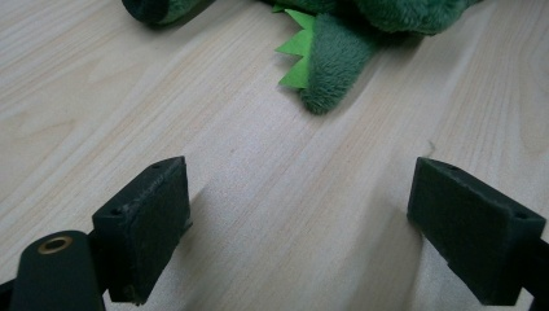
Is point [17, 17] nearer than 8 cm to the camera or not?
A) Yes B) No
B) No
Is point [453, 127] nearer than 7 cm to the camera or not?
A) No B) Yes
A) No
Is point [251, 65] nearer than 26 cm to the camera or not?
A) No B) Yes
B) Yes
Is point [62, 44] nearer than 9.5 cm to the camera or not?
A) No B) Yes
A) No
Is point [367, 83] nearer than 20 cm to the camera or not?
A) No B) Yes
B) Yes
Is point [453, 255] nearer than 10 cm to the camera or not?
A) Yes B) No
A) Yes
